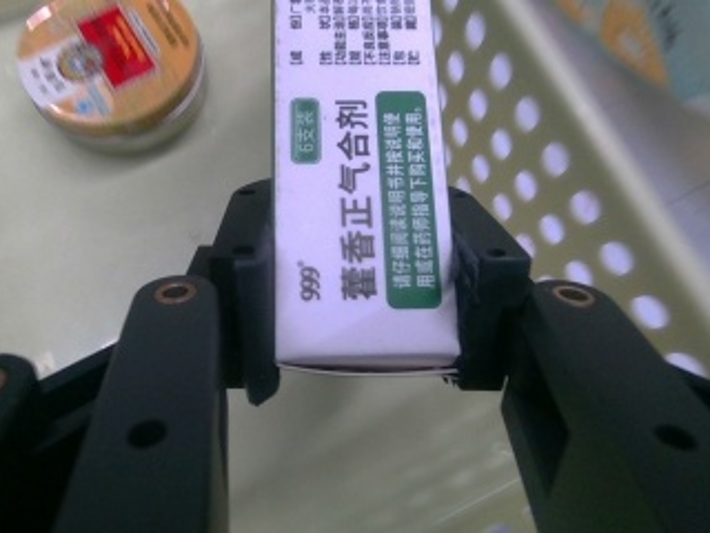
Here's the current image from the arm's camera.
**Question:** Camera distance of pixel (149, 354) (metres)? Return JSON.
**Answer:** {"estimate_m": 0.063}

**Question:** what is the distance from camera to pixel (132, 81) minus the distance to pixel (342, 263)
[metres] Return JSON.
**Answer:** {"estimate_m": 0.084}

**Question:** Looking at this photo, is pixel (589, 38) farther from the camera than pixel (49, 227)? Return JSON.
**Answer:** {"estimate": true}

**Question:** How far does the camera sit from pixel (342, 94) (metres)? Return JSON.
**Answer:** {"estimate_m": 0.102}

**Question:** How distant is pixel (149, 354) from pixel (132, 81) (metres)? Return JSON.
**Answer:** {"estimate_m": 0.151}

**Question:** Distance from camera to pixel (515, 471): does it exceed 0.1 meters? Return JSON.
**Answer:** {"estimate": true}

